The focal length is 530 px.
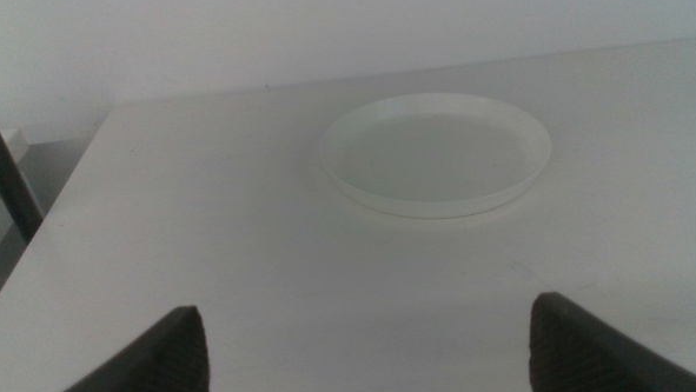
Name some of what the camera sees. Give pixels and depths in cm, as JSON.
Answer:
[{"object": "white bowl", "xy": [436, 153], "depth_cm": 45.3}]

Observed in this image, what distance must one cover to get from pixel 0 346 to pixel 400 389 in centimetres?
23.9

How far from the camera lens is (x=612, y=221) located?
1.170 ft

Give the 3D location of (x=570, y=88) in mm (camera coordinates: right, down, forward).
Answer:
(226, -109, 539)

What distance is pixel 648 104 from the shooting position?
493mm

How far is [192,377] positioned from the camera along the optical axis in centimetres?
10.8

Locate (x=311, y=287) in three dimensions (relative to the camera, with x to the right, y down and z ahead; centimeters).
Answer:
(-2.3, 5.8, 33.5)

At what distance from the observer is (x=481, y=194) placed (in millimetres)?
394

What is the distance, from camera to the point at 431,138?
0.475m

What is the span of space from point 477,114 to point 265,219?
225 mm

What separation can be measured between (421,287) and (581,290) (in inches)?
3.65

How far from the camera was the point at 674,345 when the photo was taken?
269 mm

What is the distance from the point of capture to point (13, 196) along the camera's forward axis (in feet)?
1.376

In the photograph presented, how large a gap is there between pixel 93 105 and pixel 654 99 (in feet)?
1.925

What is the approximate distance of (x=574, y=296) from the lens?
305 mm

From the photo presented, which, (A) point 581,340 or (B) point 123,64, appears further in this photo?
(B) point 123,64

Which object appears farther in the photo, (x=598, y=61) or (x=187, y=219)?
(x=598, y=61)

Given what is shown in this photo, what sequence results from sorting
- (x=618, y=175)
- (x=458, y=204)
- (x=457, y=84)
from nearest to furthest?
(x=458, y=204) < (x=618, y=175) < (x=457, y=84)
